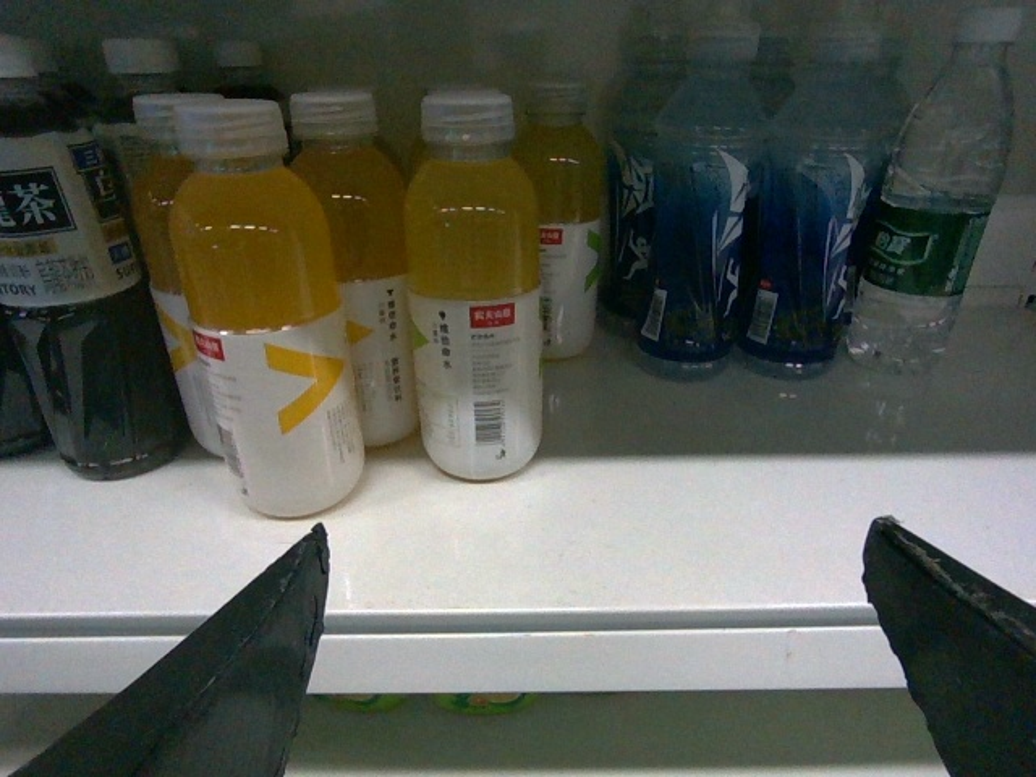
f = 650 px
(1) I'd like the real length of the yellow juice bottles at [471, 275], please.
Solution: approximately 0.187 m
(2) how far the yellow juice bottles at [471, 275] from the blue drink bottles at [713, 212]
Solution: approximately 0.185 m
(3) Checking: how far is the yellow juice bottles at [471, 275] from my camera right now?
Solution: approximately 0.295 m
